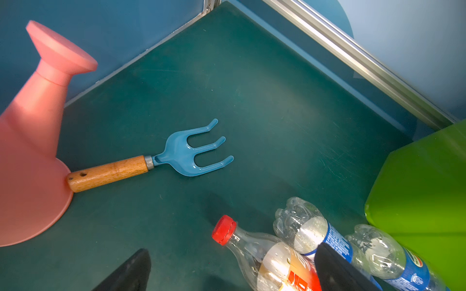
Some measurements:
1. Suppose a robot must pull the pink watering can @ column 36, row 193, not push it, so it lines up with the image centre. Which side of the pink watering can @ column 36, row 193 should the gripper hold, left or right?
right
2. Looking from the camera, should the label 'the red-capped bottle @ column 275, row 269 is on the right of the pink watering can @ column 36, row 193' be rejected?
no
